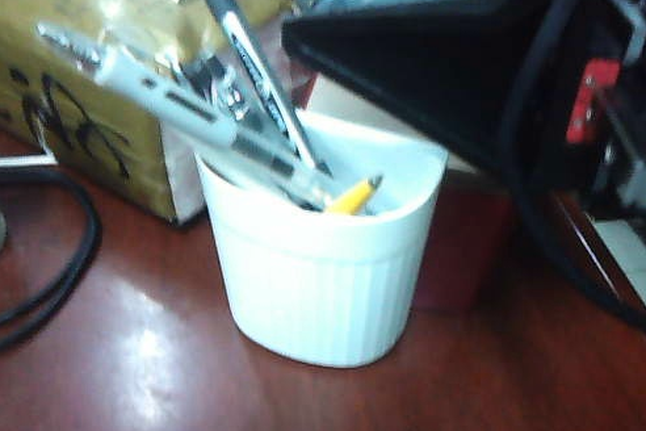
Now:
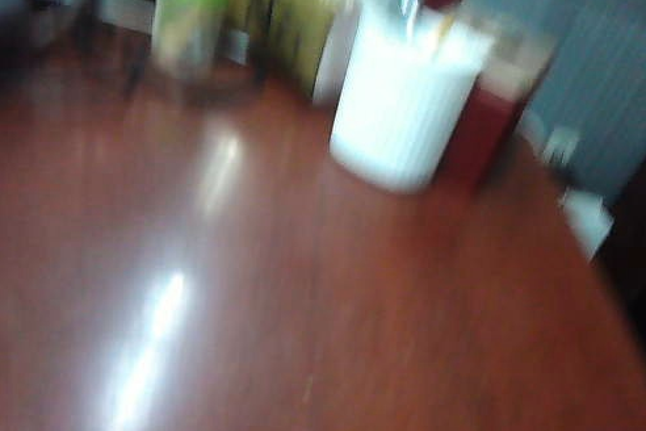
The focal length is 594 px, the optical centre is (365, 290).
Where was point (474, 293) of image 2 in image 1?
out of view
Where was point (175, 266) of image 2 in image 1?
out of view
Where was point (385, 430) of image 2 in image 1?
out of view
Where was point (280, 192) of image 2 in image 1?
out of view
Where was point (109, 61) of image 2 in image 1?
out of view
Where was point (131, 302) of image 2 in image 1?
out of view
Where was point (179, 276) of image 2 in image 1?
out of view
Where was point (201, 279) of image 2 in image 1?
out of view
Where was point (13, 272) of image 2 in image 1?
out of view
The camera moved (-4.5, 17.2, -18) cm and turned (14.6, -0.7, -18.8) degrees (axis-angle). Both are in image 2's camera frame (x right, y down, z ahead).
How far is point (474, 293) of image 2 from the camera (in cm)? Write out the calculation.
Match in image 1: out of view, so can't triangulate
Estimated depth: about 35.3 cm
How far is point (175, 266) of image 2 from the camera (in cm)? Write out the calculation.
Match in image 1: out of view, so can't triangulate
Estimated depth: about 29.4 cm
